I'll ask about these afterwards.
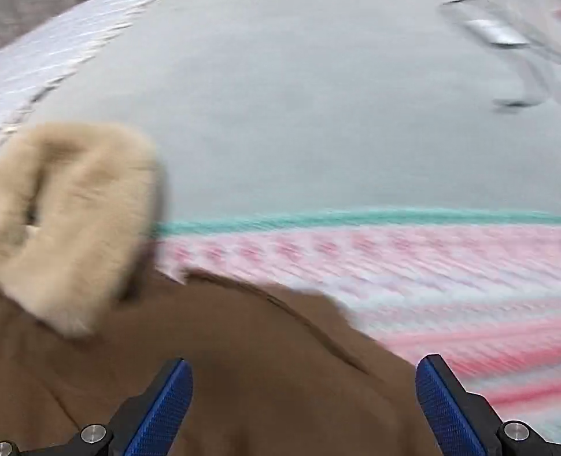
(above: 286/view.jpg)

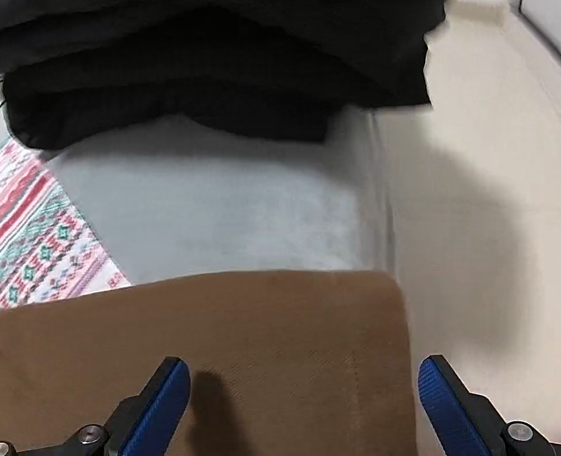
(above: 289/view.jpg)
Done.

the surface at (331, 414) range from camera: 11.0 cm.
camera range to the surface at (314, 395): 11.4 cm.
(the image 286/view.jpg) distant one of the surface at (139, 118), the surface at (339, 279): The surface at (139, 118).
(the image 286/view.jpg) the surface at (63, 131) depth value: 29.8 cm.
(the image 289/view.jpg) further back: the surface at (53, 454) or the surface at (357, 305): The surface at (357, 305).
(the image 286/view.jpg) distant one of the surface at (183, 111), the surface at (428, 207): The surface at (183, 111).
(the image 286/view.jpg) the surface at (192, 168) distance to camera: 36.2 cm.
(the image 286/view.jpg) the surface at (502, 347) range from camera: 21.5 cm.
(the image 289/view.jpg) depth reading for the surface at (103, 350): 12.9 cm.
